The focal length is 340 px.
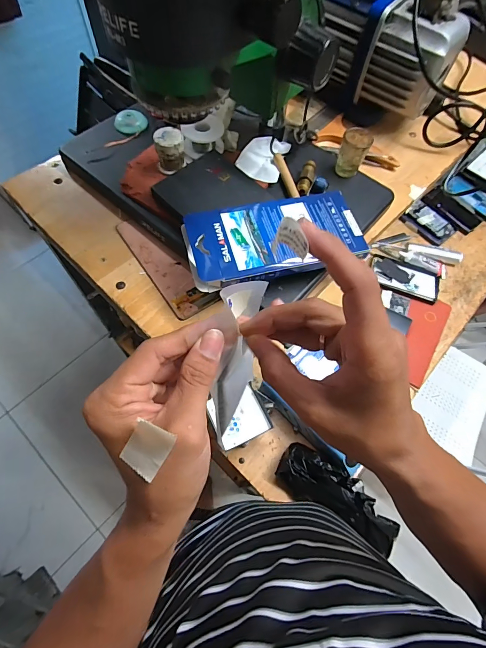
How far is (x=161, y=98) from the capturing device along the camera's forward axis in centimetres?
28.0

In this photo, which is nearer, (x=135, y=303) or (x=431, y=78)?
(x=135, y=303)

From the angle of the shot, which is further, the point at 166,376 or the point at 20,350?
the point at 20,350

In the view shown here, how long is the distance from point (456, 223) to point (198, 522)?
99.4 centimetres

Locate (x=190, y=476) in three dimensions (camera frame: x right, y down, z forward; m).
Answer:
(-0.030, 0.089, 0.194)

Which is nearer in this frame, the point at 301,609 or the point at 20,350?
the point at 301,609

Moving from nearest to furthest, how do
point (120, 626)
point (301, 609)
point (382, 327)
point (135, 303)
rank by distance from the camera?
point (382, 327)
point (120, 626)
point (301, 609)
point (135, 303)

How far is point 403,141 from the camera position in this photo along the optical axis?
0.511 m

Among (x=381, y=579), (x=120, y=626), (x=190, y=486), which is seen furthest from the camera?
(x=381, y=579)

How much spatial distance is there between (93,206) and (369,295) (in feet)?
1.253

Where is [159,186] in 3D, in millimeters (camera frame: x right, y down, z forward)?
(-95, -158, 382)

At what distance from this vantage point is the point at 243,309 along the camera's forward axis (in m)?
0.257

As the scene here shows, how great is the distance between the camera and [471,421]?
1.018m

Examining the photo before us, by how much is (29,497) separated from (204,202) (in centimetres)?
137.6

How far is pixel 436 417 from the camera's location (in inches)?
40.50

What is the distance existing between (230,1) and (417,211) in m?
0.881

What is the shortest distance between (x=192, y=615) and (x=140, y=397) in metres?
0.195

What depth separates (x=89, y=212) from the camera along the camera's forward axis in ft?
1.371

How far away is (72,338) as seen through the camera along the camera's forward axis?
1545 millimetres

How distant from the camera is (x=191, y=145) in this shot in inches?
17.01

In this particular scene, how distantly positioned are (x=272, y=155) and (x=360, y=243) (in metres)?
0.185

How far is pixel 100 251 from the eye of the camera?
39.4 centimetres

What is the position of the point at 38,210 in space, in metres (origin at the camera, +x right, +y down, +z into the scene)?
(-0.253, -0.140, 0.413)
